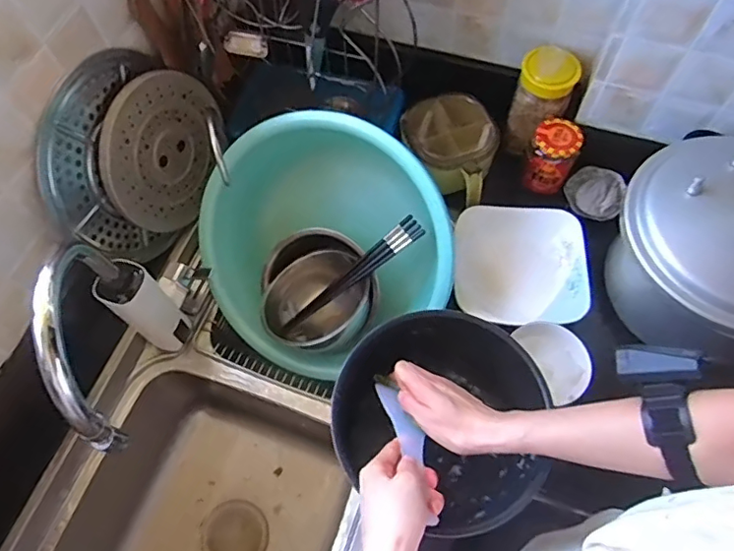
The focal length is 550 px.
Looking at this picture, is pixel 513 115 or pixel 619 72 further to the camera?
pixel 513 115

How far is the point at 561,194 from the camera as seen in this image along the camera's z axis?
0.861 m

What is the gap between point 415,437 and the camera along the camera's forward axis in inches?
22.47

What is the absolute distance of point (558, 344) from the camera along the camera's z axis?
0.721 metres

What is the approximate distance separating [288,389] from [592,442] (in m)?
0.440

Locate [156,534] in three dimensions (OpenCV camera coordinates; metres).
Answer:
(-0.341, 0.421, 0.887)

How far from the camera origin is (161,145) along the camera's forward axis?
2.528 feet

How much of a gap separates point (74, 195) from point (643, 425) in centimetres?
67.6

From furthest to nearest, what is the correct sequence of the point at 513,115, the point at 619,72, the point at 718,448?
the point at 513,115 > the point at 619,72 > the point at 718,448

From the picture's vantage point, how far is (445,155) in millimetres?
835

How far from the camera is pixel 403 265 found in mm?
786

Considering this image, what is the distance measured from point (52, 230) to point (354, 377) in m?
0.417

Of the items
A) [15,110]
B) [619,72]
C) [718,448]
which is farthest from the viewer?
[619,72]

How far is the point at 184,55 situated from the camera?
2.649ft

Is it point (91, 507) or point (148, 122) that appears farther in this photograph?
point (91, 507)

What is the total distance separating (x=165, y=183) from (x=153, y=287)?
0.589 feet

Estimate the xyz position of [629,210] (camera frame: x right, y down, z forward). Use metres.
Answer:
(0.322, -0.080, 0.672)

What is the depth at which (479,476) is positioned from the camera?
2.258 ft

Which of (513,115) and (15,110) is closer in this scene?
(15,110)

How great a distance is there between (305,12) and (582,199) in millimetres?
485

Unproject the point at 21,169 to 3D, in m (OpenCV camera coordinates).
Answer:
(-0.388, -0.119, 0.613)

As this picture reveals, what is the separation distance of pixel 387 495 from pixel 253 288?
492mm

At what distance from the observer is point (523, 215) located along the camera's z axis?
81.8 cm
